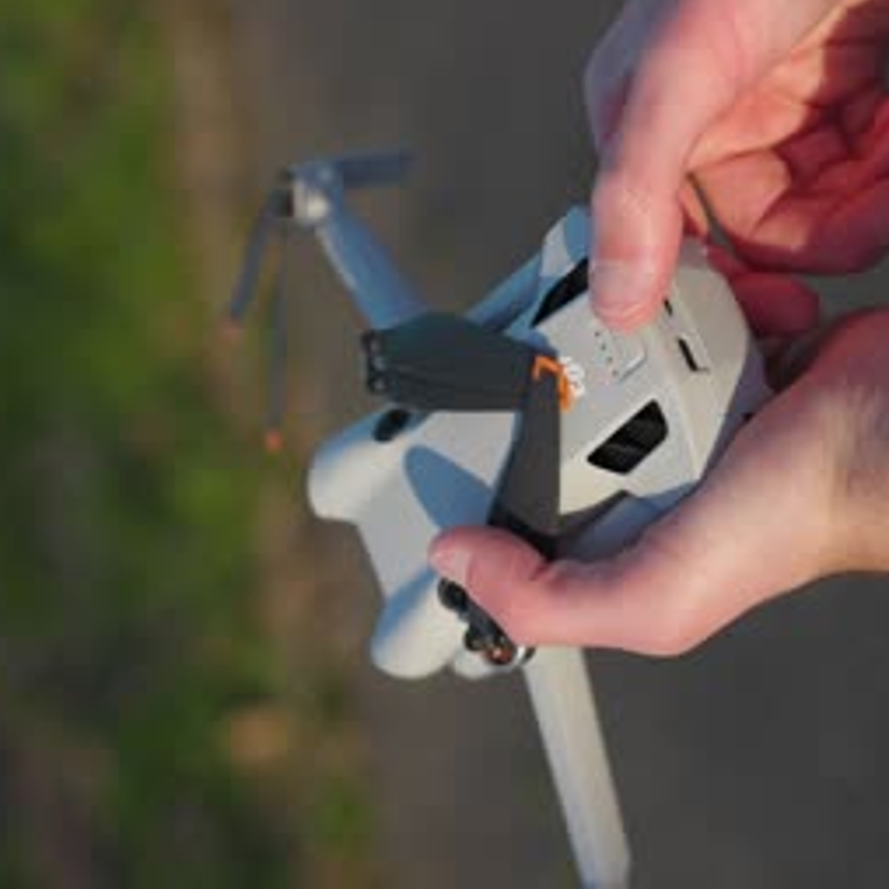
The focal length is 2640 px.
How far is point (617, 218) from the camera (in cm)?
65.2
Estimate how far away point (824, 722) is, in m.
0.89
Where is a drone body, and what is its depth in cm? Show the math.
Position in the image: (600, 439)
Opposite edges: (372, 561), (736, 306)
Span in the image = √((736 − 372)² + (561 − 306)²) = 444 px
Actual span ≈ 11.8 cm
Distance = focal length × actual span ÷ span in the image = 2640 × 11.8 ÷ 444 = 70.2 cm
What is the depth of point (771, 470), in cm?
64.4
